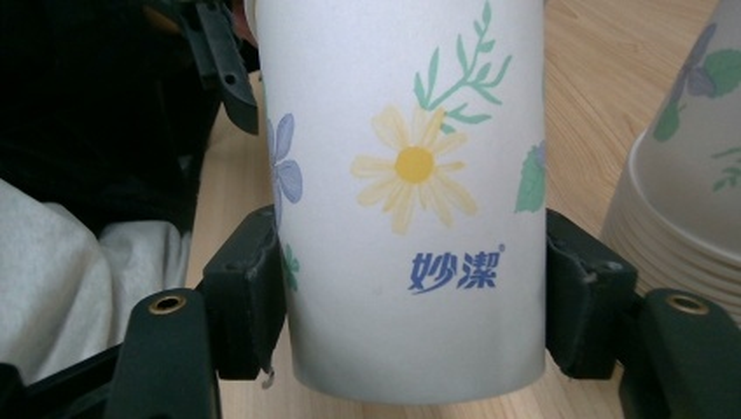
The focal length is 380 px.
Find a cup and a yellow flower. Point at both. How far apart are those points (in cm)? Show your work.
Cup: pixel (402, 81), depth: about 5.9 cm
Yellow flower: pixel (409, 178), depth: about 6.3 cm
Gap in the image plane: about 1.5 cm
Depth gap = 6.3 - 5.9 = 0.4 cm
Distance = sqrt(gap in the image plane^2 + depth gap^2) = sqrt(1.5^2 + 0.4^2) = 1.6 cm
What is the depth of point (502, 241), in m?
0.066
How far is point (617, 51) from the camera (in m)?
0.331
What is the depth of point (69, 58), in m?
0.278
